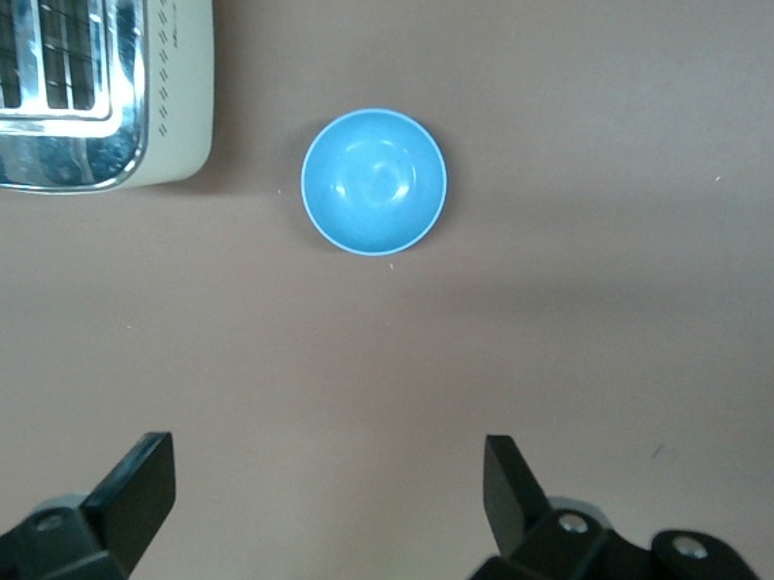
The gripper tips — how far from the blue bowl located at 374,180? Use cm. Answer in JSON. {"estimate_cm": 40.5}
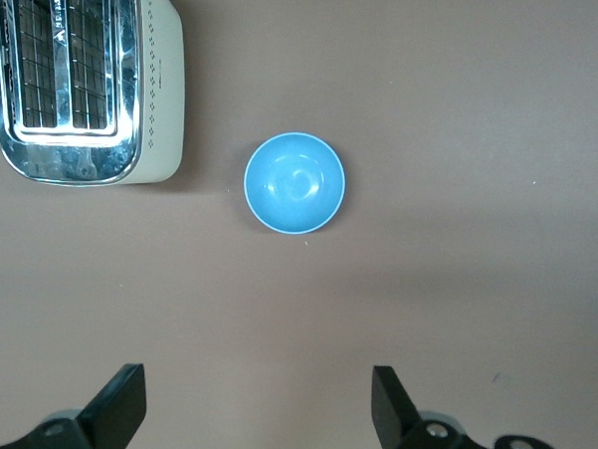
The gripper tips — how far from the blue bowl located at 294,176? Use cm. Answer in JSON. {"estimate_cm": 43.2}
